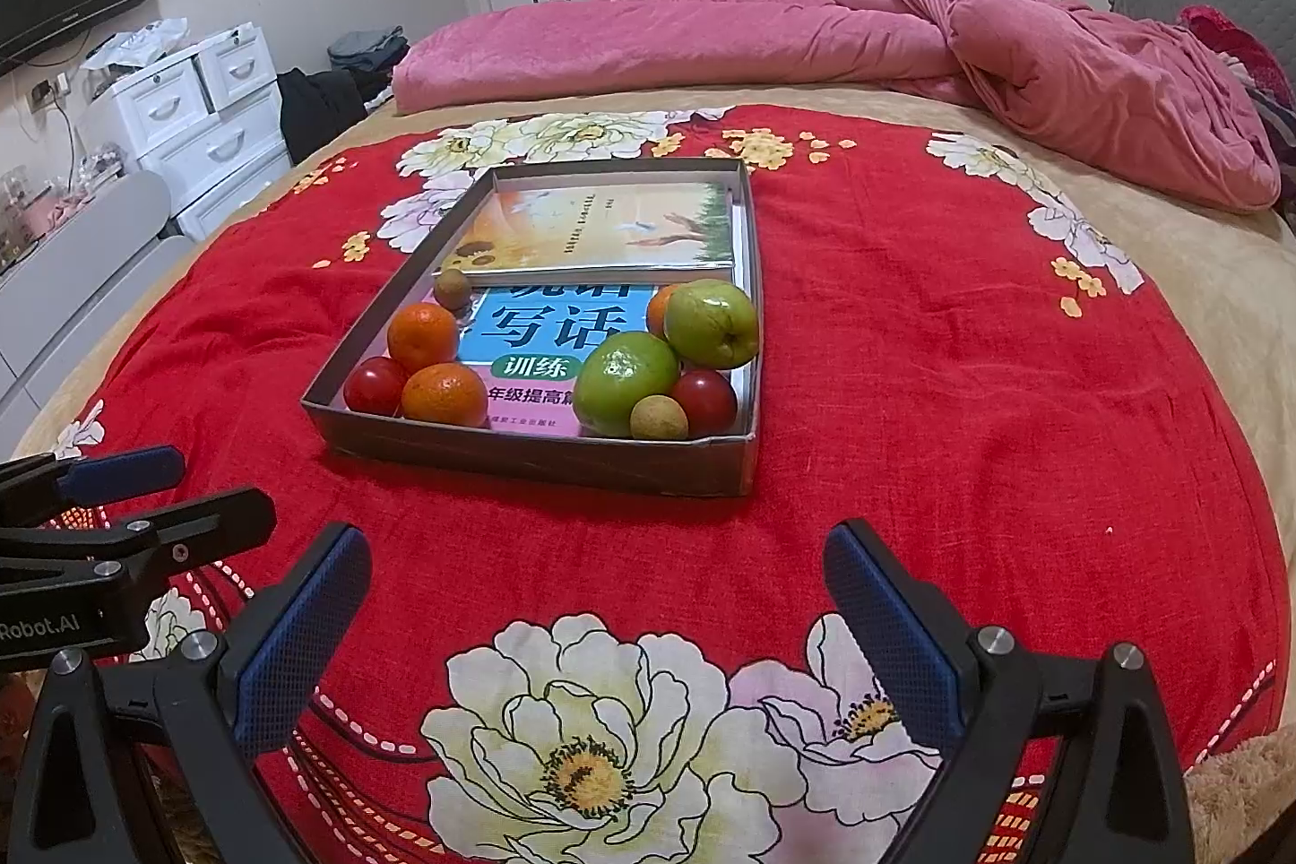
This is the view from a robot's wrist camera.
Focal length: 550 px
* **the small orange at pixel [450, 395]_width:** 4.0 centimeters.
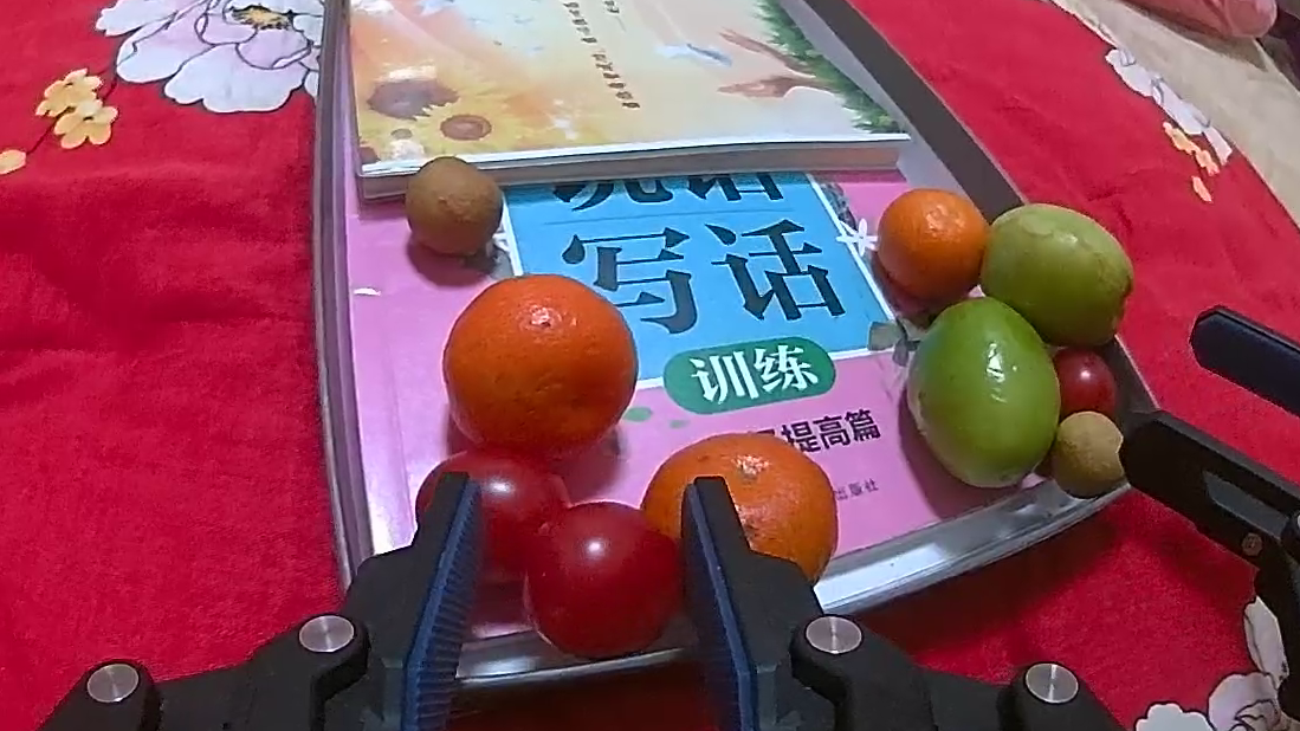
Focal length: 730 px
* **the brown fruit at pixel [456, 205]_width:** 2.6 centimeters.
